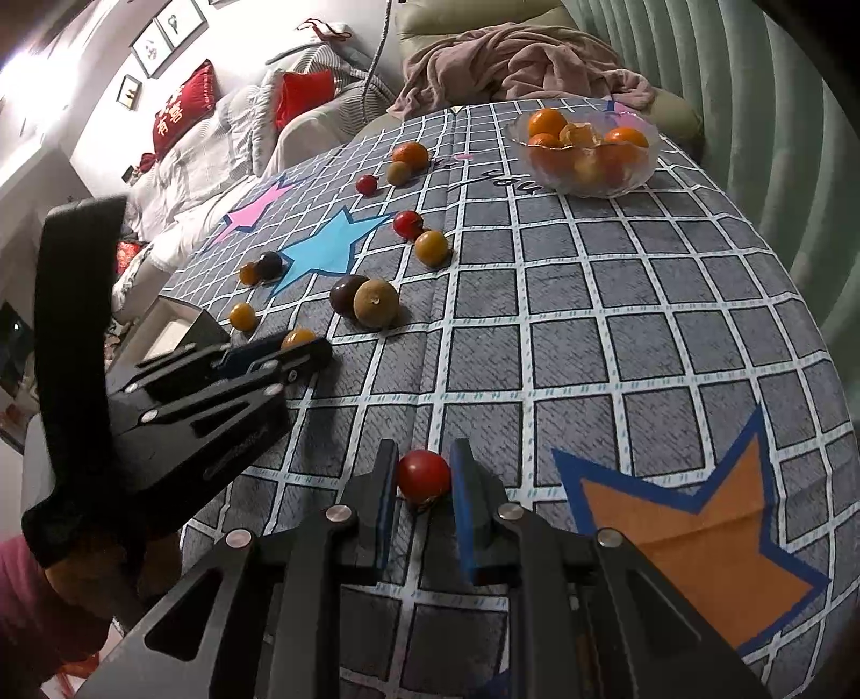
(1) If the arm carries something sideways from the orange star at 670,525 to the small round red tomato-like fruit at 365,185, which direction does it move across the picture, right or left?
(a) right (b) left
Solution: b
(2) From the camera's view, to catch the orange star at 670,525 before it topples sideways into the small round red tomato-like fruit at 365,185, put the support on its right or left side?
(a) right (b) left
Solution: b
(3) If someone wrongly assumed the tan round fruit at 374,304 and the small round red tomato-like fruit at 365,185 were equally far from the camera, would they underestimate or overestimate how big the small round red tomato-like fruit at 365,185 is compared with the tan round fruit at 374,304?
(a) overestimate (b) underestimate
Solution: b
